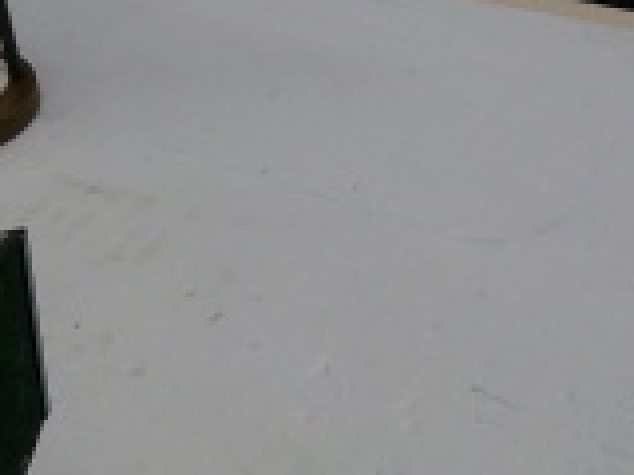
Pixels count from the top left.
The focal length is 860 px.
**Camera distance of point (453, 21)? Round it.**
46 cm

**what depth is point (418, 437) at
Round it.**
23 cm

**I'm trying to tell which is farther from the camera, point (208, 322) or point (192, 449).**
point (208, 322)

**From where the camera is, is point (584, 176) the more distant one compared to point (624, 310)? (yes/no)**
yes

